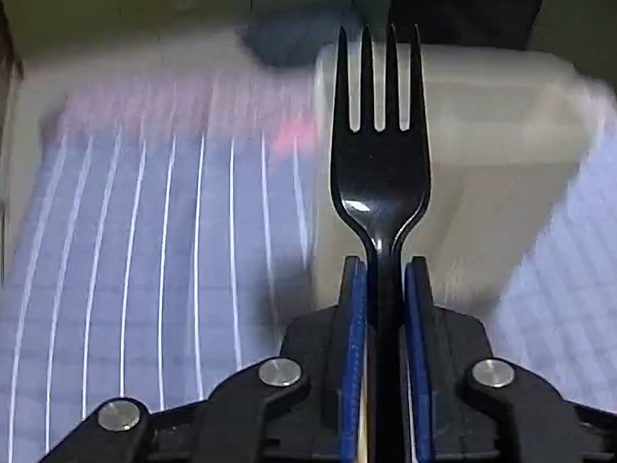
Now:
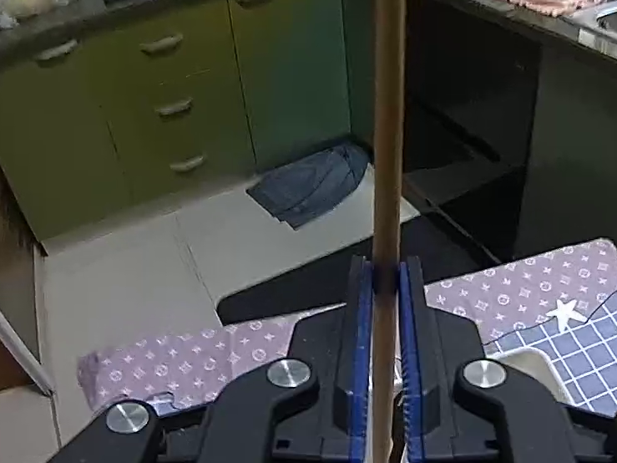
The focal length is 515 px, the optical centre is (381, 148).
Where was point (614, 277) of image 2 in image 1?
[612, 119]
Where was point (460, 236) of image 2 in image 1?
hidden
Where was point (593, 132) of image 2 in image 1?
[598, 22]
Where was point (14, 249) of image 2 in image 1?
out of view
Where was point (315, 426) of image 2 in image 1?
on the gripper
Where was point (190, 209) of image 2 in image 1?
[177, 47]
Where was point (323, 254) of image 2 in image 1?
hidden
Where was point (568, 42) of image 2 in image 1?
out of view
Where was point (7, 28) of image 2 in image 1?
out of view
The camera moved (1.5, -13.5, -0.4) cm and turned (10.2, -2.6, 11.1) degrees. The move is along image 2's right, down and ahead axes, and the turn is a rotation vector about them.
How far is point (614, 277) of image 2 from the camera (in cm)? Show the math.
Same point in image 1: (612, 119)
Lens distortion: too large to triangulate
Depth by eye ~ 53.2 cm
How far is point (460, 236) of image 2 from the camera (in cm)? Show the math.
Same point in image 1: hidden, so can't triangulate
Depth by eye ~ 157.7 cm
